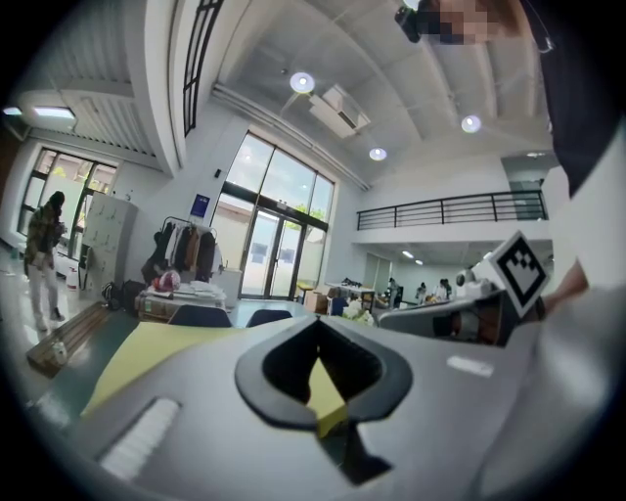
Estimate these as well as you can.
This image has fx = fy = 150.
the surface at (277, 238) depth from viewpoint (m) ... 4.03
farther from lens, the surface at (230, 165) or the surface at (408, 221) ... surface at (408, 221)
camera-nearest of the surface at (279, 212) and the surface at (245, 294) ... surface at (245, 294)
